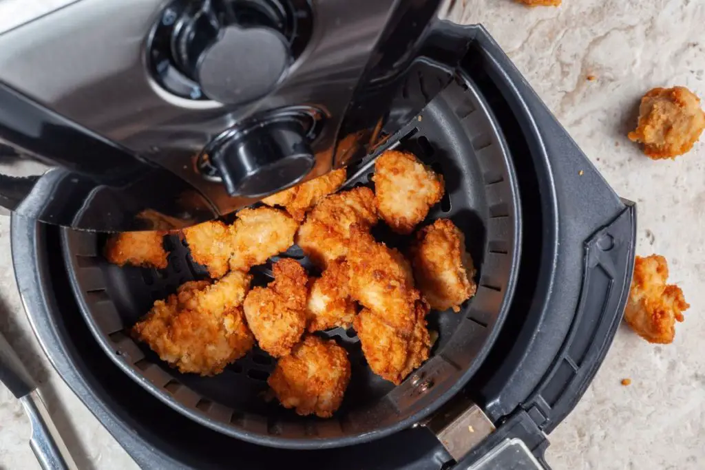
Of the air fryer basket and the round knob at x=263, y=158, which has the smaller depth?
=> round knob
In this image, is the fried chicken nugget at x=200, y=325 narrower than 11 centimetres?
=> Yes
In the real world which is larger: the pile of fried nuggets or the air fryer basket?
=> air fryer basket
